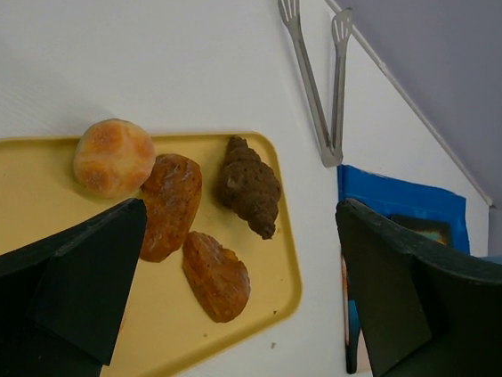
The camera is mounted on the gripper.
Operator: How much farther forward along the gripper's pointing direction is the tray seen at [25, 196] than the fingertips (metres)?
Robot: 0.068
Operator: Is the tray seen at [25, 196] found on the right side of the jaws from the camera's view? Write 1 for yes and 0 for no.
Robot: 0
